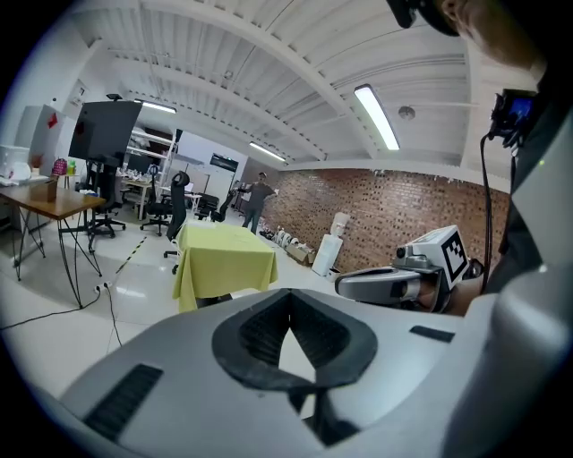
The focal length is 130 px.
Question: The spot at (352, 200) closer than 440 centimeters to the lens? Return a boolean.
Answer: true

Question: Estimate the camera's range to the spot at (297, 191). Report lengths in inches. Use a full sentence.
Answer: The camera is separated from the spot at (297, 191) by 159.8 inches.

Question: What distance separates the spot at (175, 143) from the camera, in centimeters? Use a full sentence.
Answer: The range from the camera to the spot at (175, 143) is 283.3 centimeters.

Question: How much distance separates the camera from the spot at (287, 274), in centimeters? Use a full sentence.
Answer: The spot at (287, 274) lies at roughly 228.0 centimeters from the camera.

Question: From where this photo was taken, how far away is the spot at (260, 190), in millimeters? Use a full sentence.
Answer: The camera sees the spot at (260, 190) at a depth of 3031 millimeters.

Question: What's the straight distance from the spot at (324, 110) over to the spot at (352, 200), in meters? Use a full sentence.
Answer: Going straight from the spot at (324, 110) to the spot at (352, 200) covers 1.801 meters.

